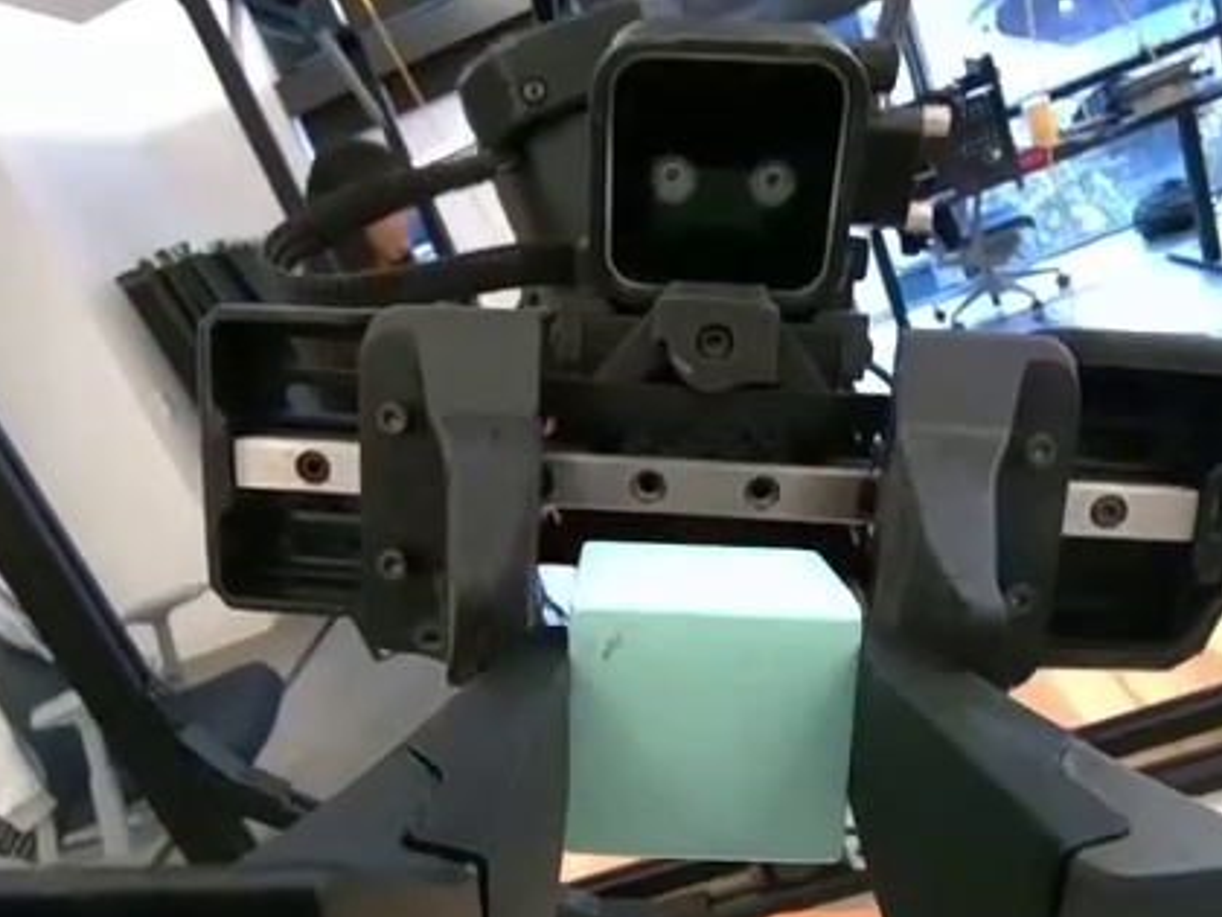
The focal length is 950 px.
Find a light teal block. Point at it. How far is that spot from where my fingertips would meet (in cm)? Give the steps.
Where the fingertips would meet: at (727, 678), depth ≈ 10.9 cm
Light teal block: at (714, 627), depth ≈ 10.0 cm
Ahead = object depth - fingertip depth = 10.0 - 10.9 = -0.9 cm
Right of the fingertips ≈ -0.2 cm
Down from the fingertips ≈ -0.7 cm
Distance = √(ahead² + right² + down²) = √((-0.9)² + (-0.2)² + (-0.7)²) = 1.2 cm
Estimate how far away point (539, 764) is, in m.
0.077
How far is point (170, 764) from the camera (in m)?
0.610
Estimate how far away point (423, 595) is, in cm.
15.8
